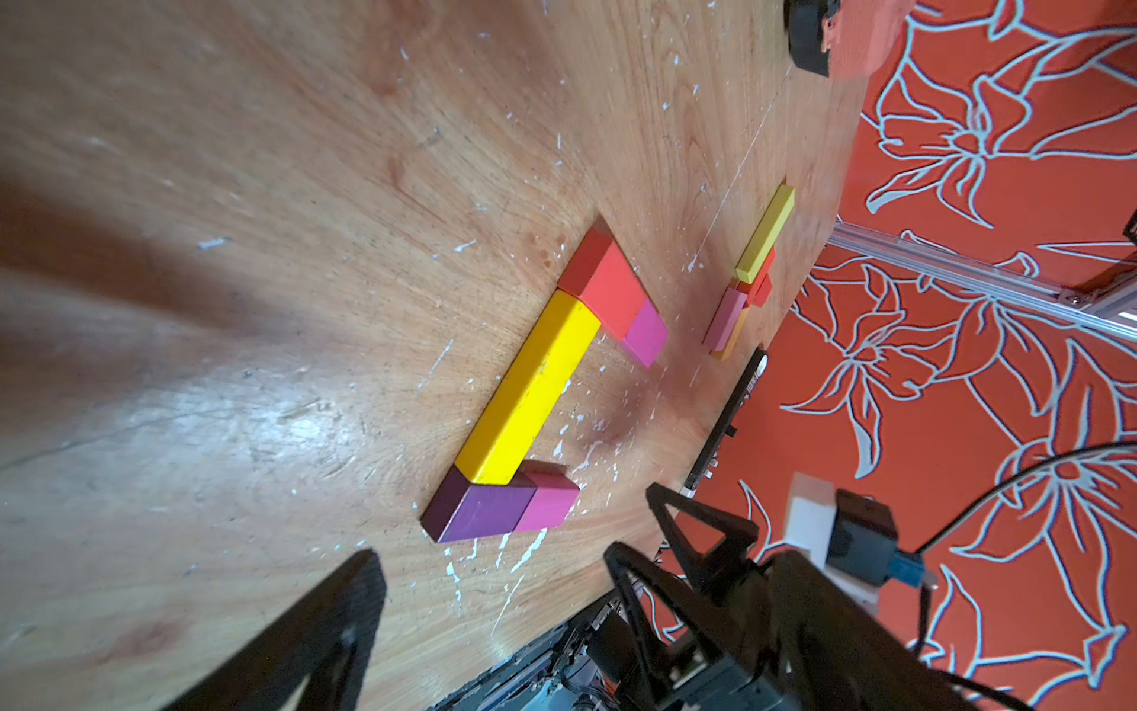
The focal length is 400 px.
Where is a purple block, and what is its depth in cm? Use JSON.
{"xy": [468, 512], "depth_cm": 18.0}
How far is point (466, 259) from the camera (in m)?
0.140
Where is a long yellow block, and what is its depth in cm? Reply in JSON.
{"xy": [535, 381], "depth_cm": 17.9}
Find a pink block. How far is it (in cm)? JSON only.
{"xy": [732, 304], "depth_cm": 39.3}
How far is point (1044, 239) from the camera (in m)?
0.593
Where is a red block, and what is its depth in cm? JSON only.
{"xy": [597, 277], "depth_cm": 18.2}
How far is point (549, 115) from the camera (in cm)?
14.2
